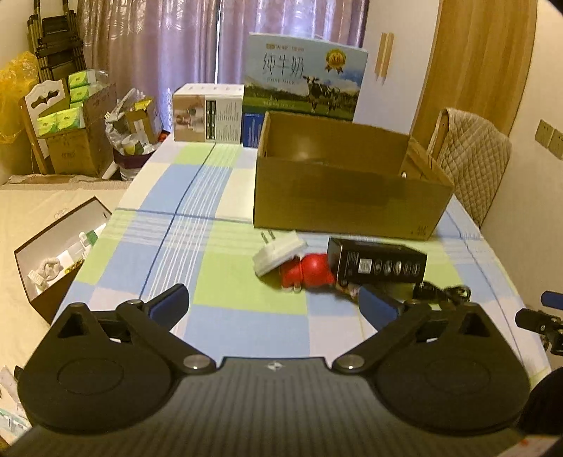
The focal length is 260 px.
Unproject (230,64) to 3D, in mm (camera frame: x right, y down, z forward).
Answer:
(-263, -944, 1349)

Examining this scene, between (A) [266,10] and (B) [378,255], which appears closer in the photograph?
(B) [378,255]

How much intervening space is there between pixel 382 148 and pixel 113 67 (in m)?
1.74

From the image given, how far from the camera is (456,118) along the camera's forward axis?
0.67 meters

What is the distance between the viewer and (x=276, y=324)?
30.1cm

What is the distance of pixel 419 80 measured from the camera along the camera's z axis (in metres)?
0.69

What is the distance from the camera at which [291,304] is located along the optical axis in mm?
327

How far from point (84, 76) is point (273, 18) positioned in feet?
3.59

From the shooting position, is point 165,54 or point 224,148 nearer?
point 224,148

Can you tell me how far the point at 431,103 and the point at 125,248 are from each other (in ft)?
3.08

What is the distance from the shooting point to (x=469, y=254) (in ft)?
1.41

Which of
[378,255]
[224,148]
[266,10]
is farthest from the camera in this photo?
[266,10]

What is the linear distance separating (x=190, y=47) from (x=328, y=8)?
0.84 m

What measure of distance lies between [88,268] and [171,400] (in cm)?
38.1

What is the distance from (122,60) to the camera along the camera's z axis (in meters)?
1.26

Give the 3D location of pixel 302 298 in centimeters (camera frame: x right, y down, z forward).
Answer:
(3.6, 9.9, 33.6)

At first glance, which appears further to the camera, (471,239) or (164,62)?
(164,62)

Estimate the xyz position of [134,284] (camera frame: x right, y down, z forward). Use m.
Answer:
(-0.192, 0.085, 0.316)

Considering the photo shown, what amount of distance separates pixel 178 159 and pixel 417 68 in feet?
2.70

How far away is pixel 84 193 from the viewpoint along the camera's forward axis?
87.2 centimetres

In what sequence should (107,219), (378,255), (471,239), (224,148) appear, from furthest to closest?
(107,219) → (224,148) → (471,239) → (378,255)

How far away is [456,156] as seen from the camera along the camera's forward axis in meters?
0.74

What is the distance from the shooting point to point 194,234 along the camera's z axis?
1.334ft
